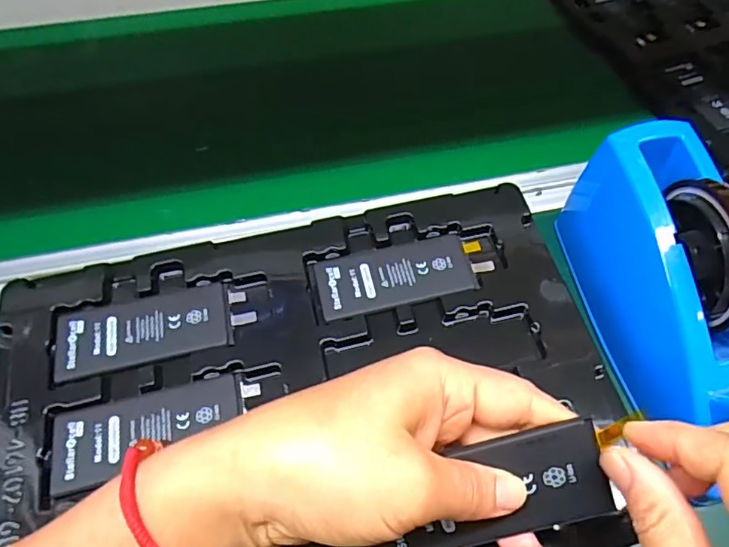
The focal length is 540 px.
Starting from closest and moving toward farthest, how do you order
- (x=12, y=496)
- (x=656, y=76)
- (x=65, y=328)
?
1. (x=12, y=496)
2. (x=65, y=328)
3. (x=656, y=76)

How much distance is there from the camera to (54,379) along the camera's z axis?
31.8 cm

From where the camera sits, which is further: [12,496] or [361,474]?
[12,496]

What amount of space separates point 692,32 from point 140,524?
2.041 feet

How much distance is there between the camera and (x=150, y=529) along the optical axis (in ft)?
0.60

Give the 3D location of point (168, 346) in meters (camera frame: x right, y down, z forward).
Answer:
(-0.113, 0.042, 0.327)

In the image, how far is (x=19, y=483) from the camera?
0.957 feet

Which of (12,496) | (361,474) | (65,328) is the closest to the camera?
(361,474)

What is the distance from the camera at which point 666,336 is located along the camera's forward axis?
0.30 metres

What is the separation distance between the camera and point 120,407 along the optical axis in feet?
1.02

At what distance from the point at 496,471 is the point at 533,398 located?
32 mm

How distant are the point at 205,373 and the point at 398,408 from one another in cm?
16.5

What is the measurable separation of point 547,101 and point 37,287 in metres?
0.47

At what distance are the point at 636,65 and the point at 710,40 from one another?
95 millimetres

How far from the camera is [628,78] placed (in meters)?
0.50

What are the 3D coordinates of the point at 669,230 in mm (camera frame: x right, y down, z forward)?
(177, -25, 301)

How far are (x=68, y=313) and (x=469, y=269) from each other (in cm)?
24.3

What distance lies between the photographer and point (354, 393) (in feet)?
0.62

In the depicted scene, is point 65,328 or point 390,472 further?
point 65,328

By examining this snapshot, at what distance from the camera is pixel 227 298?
0.34 meters

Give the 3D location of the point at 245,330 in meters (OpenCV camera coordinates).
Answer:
(-0.070, 0.034, 0.331)

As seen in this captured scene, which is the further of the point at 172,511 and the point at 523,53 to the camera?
the point at 523,53

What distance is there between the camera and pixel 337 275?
0.34m
